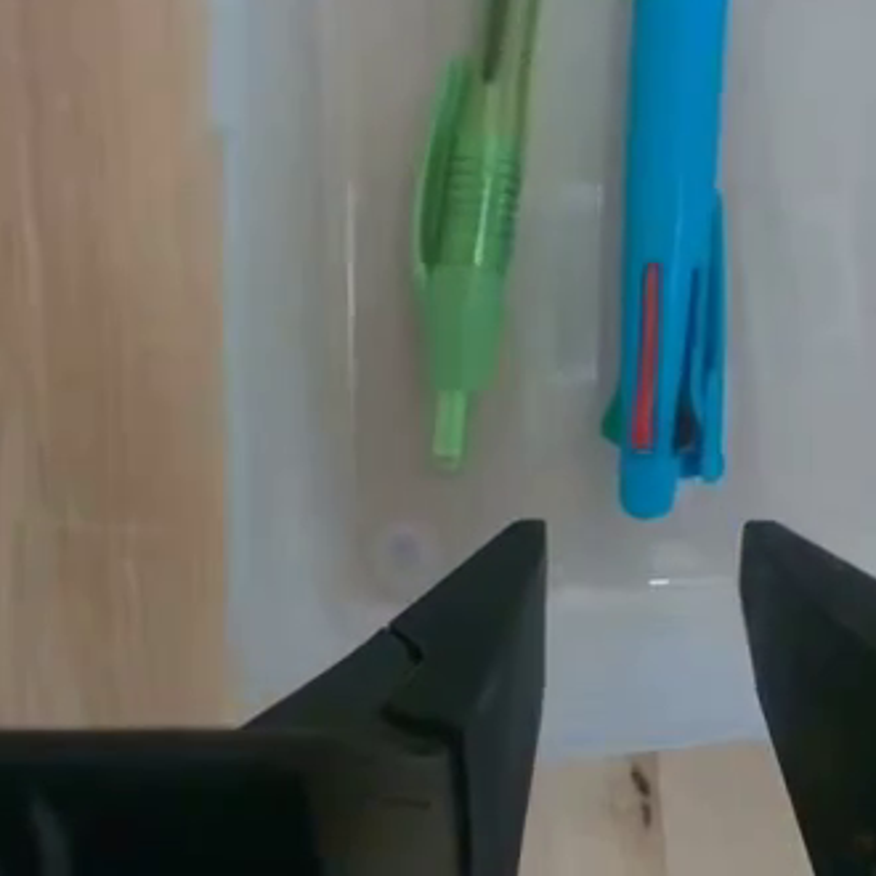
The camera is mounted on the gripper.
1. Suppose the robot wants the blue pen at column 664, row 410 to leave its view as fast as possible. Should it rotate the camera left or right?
left
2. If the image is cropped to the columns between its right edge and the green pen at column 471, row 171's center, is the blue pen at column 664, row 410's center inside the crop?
yes
